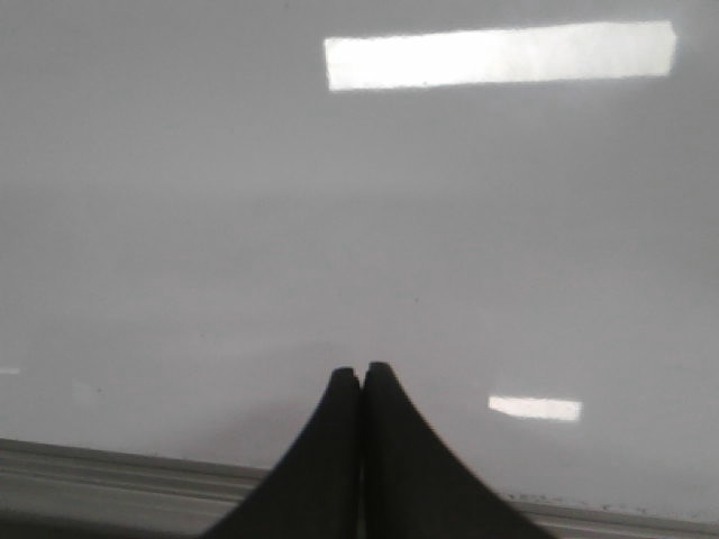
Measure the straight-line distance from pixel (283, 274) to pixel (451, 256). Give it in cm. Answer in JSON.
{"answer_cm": 5}
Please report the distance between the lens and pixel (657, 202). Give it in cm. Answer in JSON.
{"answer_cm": 15}
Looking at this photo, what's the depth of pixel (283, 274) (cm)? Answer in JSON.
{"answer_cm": 16}
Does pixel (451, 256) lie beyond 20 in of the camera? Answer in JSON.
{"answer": false}
